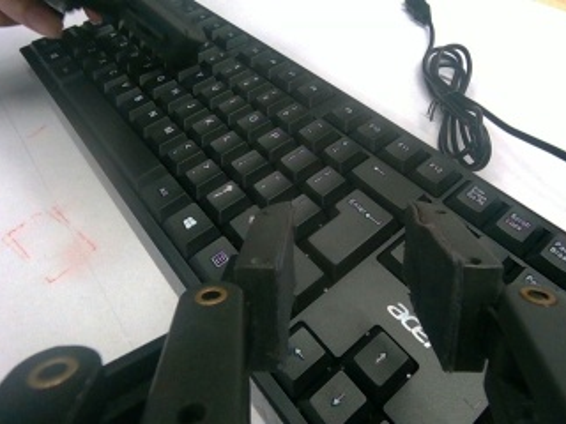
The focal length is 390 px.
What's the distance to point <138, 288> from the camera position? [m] 0.171 metres.
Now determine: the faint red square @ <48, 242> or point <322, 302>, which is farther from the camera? The faint red square @ <48, 242>.
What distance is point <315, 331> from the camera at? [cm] 13.3 centimetres.
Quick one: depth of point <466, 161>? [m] 0.185 metres.
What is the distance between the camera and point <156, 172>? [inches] 7.4 inches.
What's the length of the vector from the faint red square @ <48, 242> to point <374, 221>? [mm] 153 millimetres.
